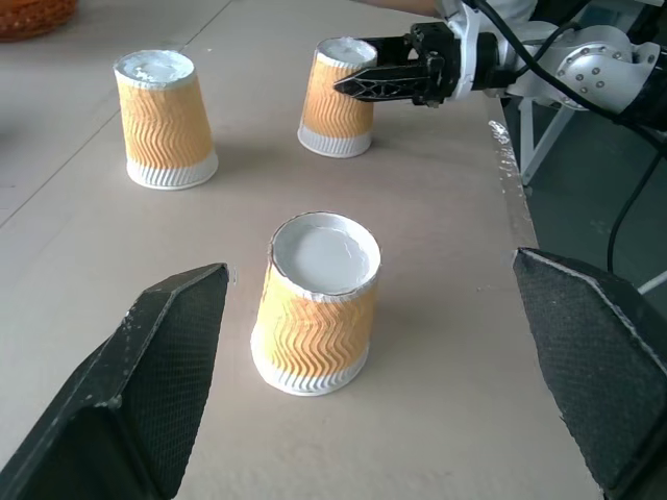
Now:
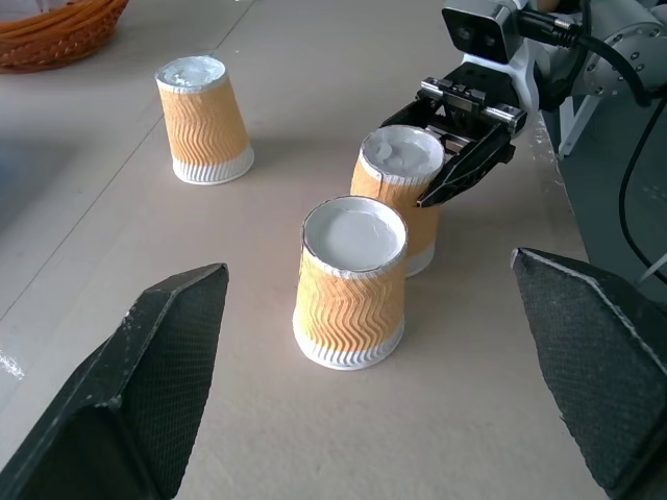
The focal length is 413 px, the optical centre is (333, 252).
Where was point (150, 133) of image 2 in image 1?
[103, 129]
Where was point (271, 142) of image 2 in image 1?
[236, 148]
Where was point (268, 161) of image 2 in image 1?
[232, 169]
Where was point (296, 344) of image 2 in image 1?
[255, 370]
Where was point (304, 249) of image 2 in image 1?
[272, 268]
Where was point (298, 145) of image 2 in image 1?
[265, 154]
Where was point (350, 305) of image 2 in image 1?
[320, 329]
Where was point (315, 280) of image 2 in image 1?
[282, 302]
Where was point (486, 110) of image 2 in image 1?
moved
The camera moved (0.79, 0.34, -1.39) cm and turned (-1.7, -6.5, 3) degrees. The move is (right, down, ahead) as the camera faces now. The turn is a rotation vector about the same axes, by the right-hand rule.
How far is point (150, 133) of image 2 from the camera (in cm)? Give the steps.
Same point in image 1: (103, 129)
Lens distortion: small
Without the rotation = (103, 129) rotated by (1.7, 6.5, -3) degrees = (153, 133)
Parallax in x = 153 - 150 = 3 px, too small to triangulate
Depth by eye ≈ 38.4 cm
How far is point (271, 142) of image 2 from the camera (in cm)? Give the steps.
Same point in image 1: (236, 148)
Lens distortion: small
Without the rotation = (236, 148) rotated by (1.7, 6.5, -3) degrees = (278, 141)
Parallax in x = 278 - 271 = 7 px, too small to triangulate
Depth by eye ≈ 37.5 cm
